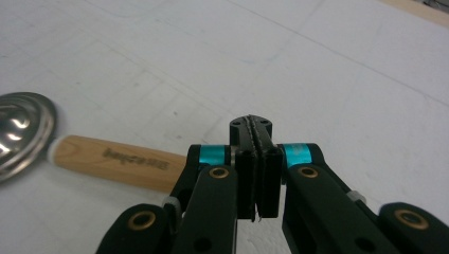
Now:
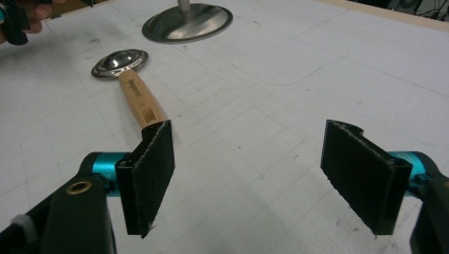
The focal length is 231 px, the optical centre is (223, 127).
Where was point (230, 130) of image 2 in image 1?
[68, 67]
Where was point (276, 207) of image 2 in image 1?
[109, 132]
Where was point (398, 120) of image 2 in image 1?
[230, 43]
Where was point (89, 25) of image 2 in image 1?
out of view
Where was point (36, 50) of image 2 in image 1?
out of view
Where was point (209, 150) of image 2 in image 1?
[42, 90]
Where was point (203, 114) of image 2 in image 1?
[37, 53]
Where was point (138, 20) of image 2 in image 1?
out of view
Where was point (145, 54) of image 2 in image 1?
out of view
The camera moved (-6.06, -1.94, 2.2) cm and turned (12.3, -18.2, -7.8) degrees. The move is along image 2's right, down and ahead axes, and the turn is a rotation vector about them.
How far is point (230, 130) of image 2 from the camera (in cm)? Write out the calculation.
Match in image 1: (68, 67)
Lens distortion: small
Without the rotation = (68, 67) rotated by (-12.3, 18.2, 7.8) degrees = (166, 110)
Parallax in x = 166 - 230 = -64 px
Pixels from centre = 166 - 223 = -57 px
Depth = (focal length * move right - pixels from centre * move ahead) / parallax = (231 * (-6.06) - (-57) * 2.2) / (-64) = (-1399.86 - (-125.4)) / (-64) = -1274.46 / (-64) = 19.9 cm
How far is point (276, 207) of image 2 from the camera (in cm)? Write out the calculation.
Match in image 1: (109, 132)
Lens distortion: small
Without the rotation = (109, 132) rotated by (-12.3, 18.2, 7.8) degrees = (186, 170)
Parallax in x = 186 - 276 = -90 px
Pixels from centre = 186 - 223 = -37 px
Depth = (focal length * move right - pixels from centre * move ahead) / parallax = (231 * (-6.06) - (-37) * 2.2) / (-90) = (-1399.86 - (-81.4)) / (-90) = -1318.46 / (-90) = 14.6 cm
